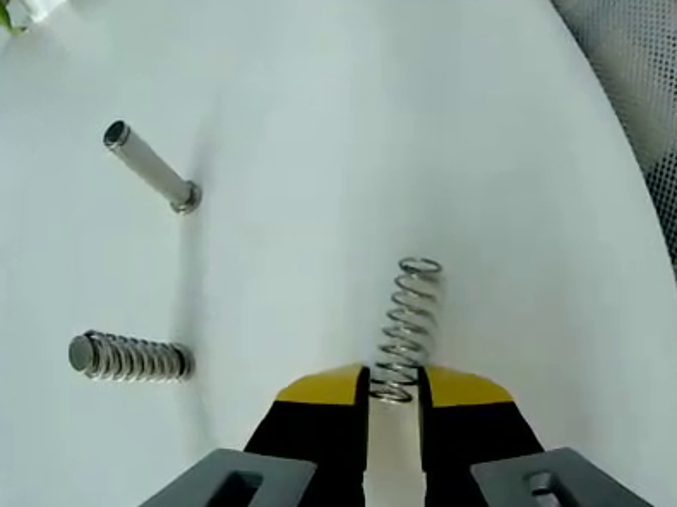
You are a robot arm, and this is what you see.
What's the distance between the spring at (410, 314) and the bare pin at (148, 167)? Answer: 11.6 cm
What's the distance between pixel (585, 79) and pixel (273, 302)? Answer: 19.5 cm
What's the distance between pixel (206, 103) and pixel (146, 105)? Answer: 4.9 cm
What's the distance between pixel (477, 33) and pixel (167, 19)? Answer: 23.3 cm
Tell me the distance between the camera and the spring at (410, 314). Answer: 13.2 cm
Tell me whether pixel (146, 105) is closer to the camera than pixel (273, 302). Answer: no
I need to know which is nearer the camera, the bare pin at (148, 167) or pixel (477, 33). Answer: the bare pin at (148, 167)
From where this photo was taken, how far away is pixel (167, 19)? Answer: 22.1 cm
